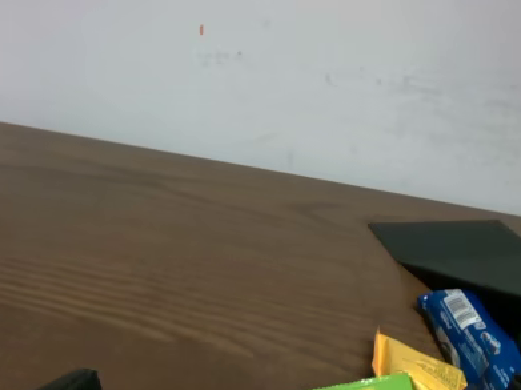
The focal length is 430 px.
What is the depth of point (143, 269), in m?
0.387
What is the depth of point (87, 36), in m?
0.574
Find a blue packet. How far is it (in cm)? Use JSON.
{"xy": [480, 350], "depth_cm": 30.6}
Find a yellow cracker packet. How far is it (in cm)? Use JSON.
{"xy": [439, 384], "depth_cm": 28.2}
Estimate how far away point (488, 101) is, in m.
0.551
